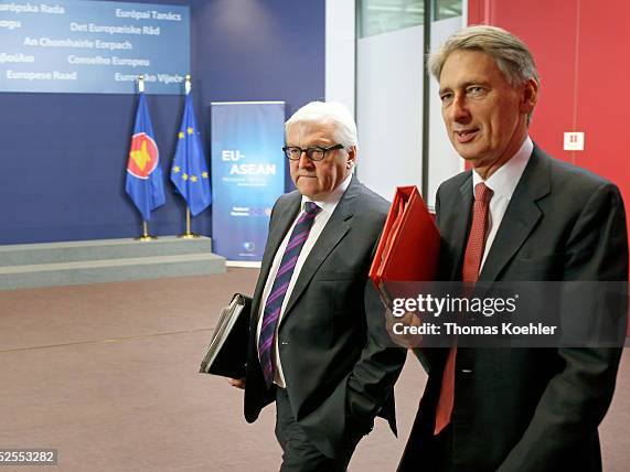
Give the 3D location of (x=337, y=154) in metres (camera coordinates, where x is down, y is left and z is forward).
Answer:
(-0.23, -0.06, 2.22)

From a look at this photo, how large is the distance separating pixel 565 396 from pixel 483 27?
63cm

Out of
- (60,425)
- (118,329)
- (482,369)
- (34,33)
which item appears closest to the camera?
(482,369)

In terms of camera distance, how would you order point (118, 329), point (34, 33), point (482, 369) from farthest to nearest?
point (34, 33), point (118, 329), point (482, 369)

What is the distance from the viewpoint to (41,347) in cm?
576

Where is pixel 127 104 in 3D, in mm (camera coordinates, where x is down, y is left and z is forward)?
(-1577, 2244, 9324)

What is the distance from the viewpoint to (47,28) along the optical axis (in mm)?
8828

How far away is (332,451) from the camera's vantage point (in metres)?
2.05

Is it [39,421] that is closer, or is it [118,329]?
[39,421]

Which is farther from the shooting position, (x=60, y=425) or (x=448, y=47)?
(x=60, y=425)

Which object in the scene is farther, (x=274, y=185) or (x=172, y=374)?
(x=274, y=185)

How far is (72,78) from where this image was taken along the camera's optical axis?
9038 mm

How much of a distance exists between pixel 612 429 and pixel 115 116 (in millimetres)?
6970

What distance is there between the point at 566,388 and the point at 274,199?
814cm

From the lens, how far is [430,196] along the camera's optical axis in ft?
30.1

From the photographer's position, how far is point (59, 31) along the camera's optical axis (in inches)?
350

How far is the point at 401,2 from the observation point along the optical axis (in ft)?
31.9

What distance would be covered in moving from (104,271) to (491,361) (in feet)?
24.8

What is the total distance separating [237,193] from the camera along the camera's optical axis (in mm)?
9403

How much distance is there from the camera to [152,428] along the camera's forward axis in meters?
4.09

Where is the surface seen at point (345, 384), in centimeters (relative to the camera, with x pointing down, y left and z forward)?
(39, -8, 206)

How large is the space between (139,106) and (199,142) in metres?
0.82

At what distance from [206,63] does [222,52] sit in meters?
0.24
